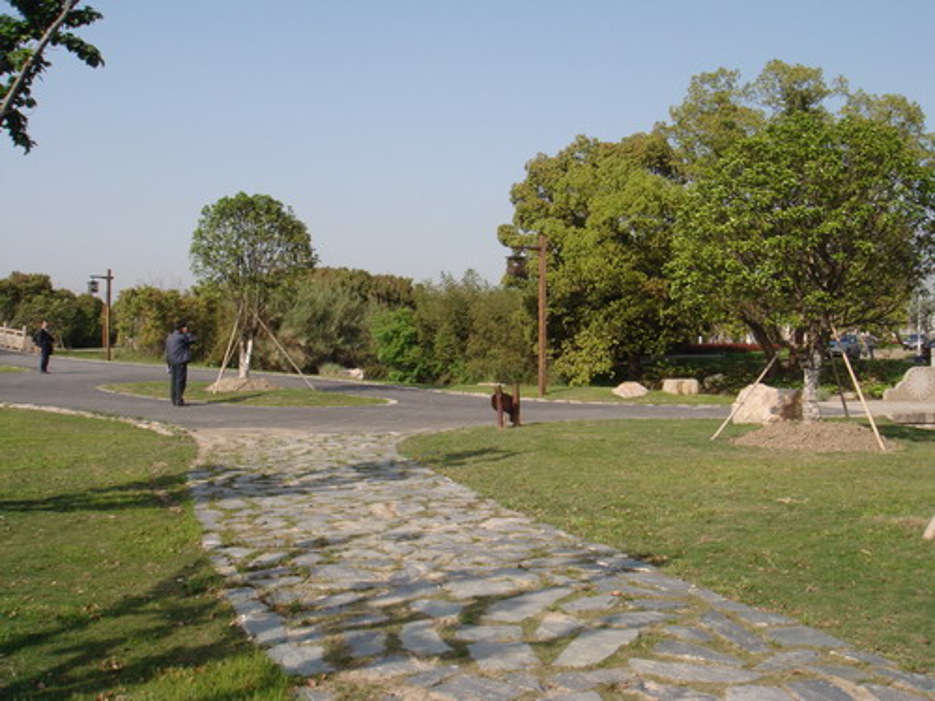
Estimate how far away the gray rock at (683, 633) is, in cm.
444.5
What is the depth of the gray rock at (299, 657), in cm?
409.8
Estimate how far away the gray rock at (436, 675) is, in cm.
384.2
